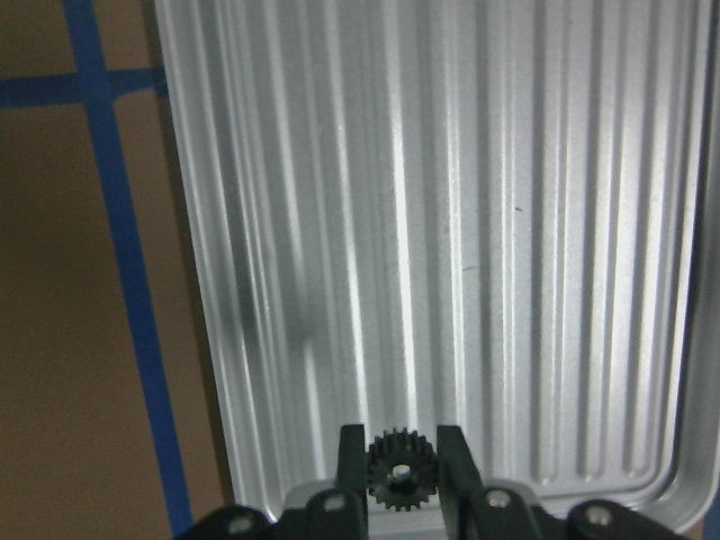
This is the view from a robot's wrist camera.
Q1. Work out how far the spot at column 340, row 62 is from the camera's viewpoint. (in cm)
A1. About 18.1 centimetres from the camera.

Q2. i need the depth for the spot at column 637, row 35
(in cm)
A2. About 18.3 centimetres.

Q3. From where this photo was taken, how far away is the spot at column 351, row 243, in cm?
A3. It's 19.7 centimetres away.

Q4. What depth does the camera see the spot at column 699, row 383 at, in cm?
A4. Close to 21.7 centimetres.

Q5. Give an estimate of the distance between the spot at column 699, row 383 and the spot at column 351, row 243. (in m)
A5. They're about 0.157 metres apart.

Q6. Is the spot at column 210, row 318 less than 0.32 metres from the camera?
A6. yes

